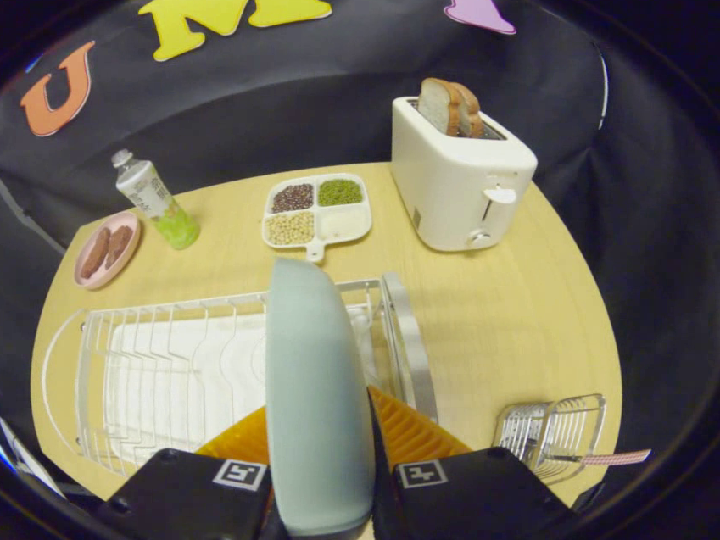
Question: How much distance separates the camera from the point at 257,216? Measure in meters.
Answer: The depth is 0.440 m.

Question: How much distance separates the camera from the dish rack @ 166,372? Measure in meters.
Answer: The depth is 0.261 m.

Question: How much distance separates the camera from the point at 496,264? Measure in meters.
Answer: The depth is 0.352 m.

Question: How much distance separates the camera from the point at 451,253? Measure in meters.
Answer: The depth is 0.367 m.

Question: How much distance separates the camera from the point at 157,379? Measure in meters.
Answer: The depth is 0.253 m.

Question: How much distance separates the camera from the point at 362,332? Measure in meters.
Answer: The depth is 0.289 m.

